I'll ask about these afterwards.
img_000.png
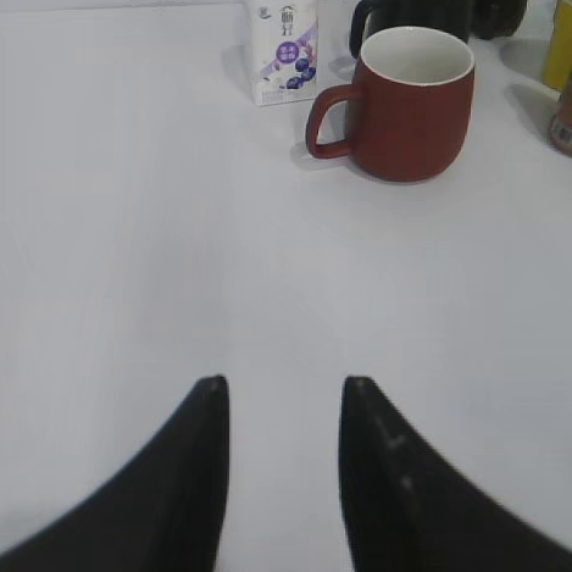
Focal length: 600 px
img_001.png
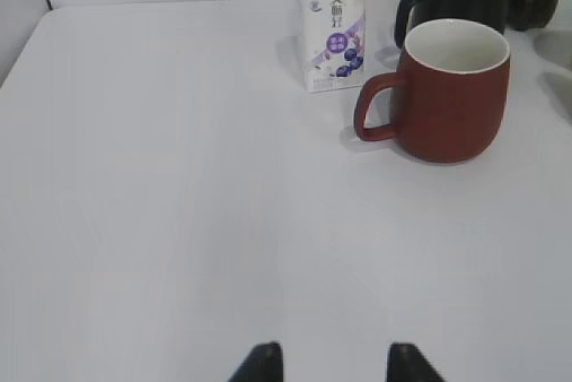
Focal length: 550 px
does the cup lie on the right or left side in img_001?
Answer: Right.
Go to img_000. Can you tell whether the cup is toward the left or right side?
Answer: Right.
